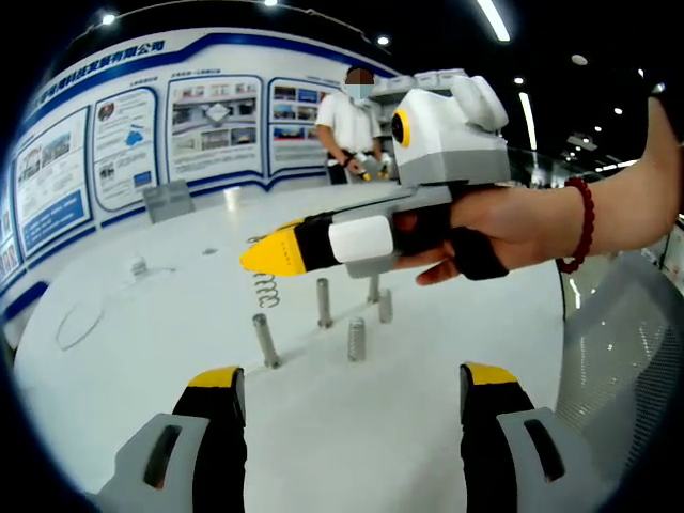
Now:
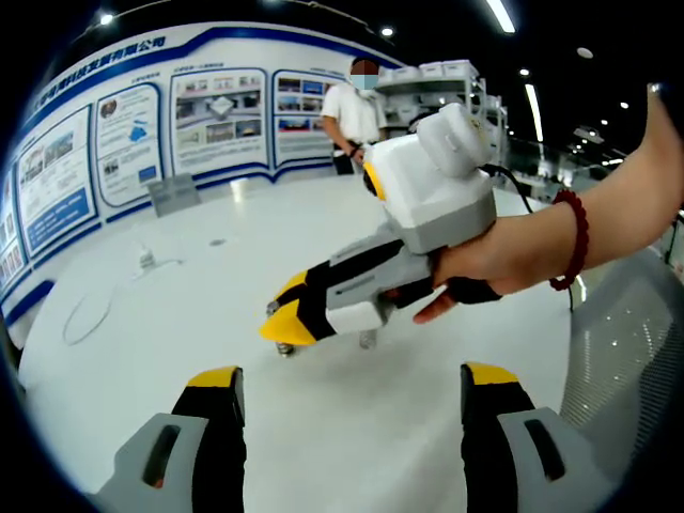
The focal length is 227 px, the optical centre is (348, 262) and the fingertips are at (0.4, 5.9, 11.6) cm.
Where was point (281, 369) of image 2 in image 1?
[276, 377]
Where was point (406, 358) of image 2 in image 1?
[402, 366]
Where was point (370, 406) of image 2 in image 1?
[367, 415]
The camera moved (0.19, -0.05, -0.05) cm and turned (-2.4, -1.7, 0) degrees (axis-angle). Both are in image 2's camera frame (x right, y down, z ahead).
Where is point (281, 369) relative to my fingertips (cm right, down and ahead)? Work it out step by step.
Same point in image 1: (276, 377)
Lens distortion: too large to triangulate
Estimated depth ≈ 18.0 cm
Right of the camera ≈ -5.9 cm
Down from the camera ≈ 9.5 cm
Offset = (right, down, depth) − fingertips = (-5.9, 9.5, 18.0) − (0.4, 5.9, 11.6) = (-6.3, 3.6, 6.4) cm
Is that point where the fingertips would close? no
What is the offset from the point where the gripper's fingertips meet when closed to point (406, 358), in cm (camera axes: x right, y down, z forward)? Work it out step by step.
Same point in image 1: (402, 366)
Lens distortion: small
Corrected for the turn = (402, 366) rotated by (2.4, 1.7, 0) degrees = (408, 355)
Shift in y = 355 − 358 = -3 px, too small to triangulate
Estimated depth ≈ 19.0 cm
Right of the camera ≈ 5.4 cm
Down from the camera ≈ 8.8 cm
Offset = (right, down, depth) − fingertips = (5.4, 8.8, 19.0) − (0.4, 5.9, 11.6) = (5.0, 2.9, 7.4) cm
Is that point where the fingertips would close? no
